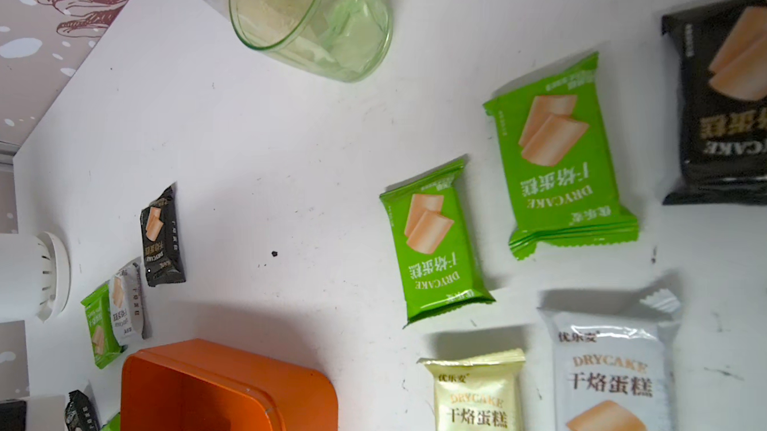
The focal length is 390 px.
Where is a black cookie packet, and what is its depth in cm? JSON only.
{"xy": [765, 139], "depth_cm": 14.1}
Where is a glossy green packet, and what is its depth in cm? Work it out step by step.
Position in the image: (551, 132)
Edge pixels: (537, 81), (576, 245)
Span in pixels = √((576 − 537)² + (245 − 81)²) = 169 px
Actual span ≈ 7.6 cm
Depth = focal length × actual span ÷ span in pixels = 390 × 7.6 ÷ 169 = 17.5 cm
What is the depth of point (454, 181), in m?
0.222
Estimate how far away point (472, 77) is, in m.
0.219
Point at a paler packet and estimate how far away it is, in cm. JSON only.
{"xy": [612, 352], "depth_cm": 16.7}
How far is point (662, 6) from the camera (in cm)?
17.1
